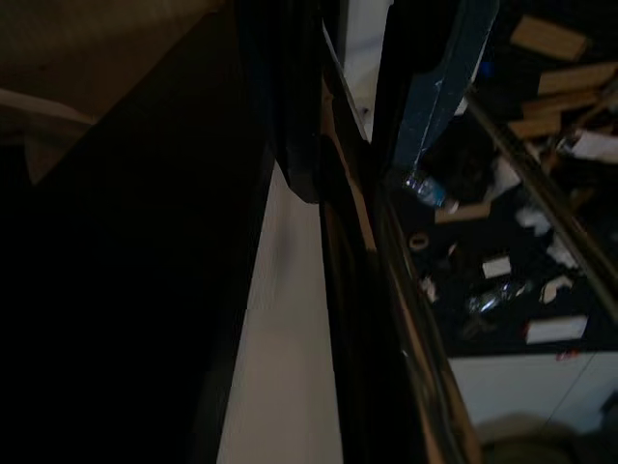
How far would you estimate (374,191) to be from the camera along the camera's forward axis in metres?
0.075

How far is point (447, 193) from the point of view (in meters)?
0.943

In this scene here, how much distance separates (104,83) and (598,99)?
1056 mm

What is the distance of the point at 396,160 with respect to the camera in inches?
3.12

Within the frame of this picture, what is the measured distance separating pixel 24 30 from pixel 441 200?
0.977 meters

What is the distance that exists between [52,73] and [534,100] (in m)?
1.040

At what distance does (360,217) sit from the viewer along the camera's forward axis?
0.074 meters

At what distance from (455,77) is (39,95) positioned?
3.496 ft

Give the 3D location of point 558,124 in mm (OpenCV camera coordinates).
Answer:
(546, -234, 861)

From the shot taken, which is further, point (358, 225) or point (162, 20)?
point (162, 20)

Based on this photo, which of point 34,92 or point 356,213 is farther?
point 34,92

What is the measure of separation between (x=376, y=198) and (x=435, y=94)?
0.021m

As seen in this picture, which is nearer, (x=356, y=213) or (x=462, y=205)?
(x=356, y=213)

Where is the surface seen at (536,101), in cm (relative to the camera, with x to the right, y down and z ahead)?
(48.3, -27.4, 83.6)

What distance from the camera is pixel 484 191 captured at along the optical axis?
0.913 metres

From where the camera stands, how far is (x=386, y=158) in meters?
0.079

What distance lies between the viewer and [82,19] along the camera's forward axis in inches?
31.87

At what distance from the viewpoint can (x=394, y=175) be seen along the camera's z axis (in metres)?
0.081

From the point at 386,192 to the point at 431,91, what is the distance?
1.9 cm

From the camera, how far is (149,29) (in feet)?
2.682

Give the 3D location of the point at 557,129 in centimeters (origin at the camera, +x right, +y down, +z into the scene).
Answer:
(54.8, -22.5, 86.7)
